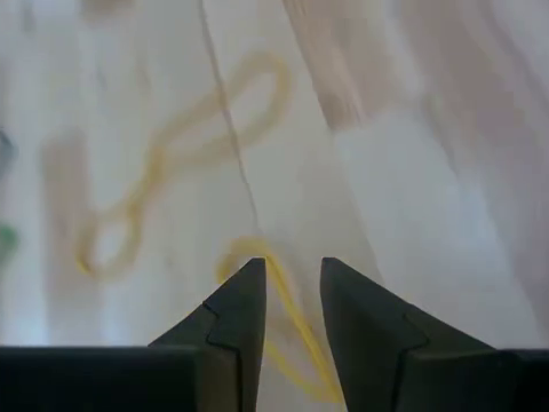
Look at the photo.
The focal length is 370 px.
Input: What is the depth value of the spot at pixel (378, 271)? Roughly is fine. Tell me briefly.
Output: Along the camera's viewing axis, the spot at pixel (378, 271) is 15 cm out.
Input: What is the depth value of the spot at pixel (356, 103)? Roughly is fine. Tell me briefly.
Output: Along the camera's viewing axis, the spot at pixel (356, 103) is 17 cm out.
Input: What is the depth value of the spot at pixel (39, 231)? Roughly is fine. Tell me briefly.
Output: Along the camera's viewing axis, the spot at pixel (39, 231) is 22 cm out.
